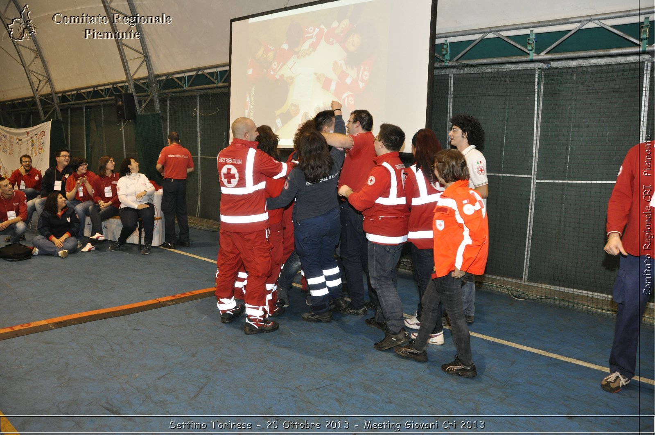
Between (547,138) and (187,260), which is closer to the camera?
(547,138)

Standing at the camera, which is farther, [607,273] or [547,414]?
[607,273]

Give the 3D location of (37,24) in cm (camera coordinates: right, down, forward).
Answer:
(-834, -555, 1338)

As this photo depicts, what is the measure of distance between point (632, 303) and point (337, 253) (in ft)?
10.6

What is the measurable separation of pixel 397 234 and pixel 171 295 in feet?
8.30

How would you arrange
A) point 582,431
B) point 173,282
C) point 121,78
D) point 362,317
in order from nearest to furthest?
point 582,431, point 362,317, point 173,282, point 121,78

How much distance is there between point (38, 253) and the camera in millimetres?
6480

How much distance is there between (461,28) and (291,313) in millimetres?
4016

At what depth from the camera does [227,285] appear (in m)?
4.05

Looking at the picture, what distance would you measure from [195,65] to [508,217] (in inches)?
270

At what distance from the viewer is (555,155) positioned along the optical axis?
5395 mm

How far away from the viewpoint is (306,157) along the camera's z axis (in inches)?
153

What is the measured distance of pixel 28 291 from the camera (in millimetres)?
4844

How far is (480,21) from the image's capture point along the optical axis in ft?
18.3

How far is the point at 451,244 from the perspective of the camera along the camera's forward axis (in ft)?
9.95

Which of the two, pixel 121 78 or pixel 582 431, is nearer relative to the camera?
pixel 582 431

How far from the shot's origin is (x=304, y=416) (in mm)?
2654

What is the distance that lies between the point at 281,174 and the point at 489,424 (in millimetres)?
2489

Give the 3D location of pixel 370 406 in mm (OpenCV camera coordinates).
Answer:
(259, 1131, 2791)

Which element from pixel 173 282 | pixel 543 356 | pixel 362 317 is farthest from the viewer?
pixel 173 282

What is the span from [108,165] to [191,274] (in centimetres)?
278

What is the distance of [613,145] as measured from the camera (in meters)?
5.01

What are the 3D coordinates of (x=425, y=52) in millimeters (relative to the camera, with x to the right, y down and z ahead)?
(1095, -1835, 5180)
